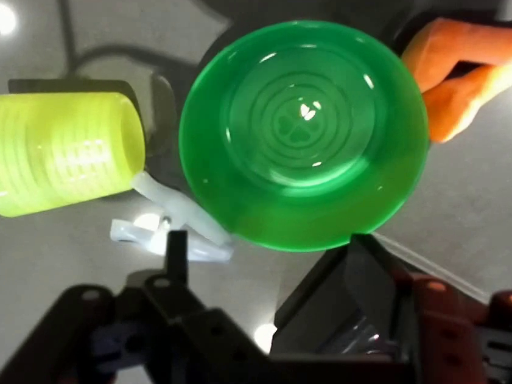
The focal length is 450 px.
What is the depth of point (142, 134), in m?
0.284
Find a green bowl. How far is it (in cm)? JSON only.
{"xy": [299, 151], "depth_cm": 27.0}
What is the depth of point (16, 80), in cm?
30.7
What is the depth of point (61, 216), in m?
0.356
